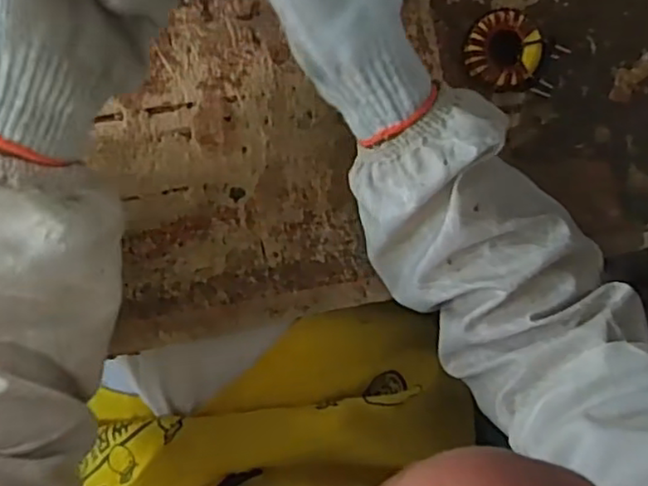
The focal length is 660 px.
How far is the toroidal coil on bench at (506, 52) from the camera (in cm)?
42.4
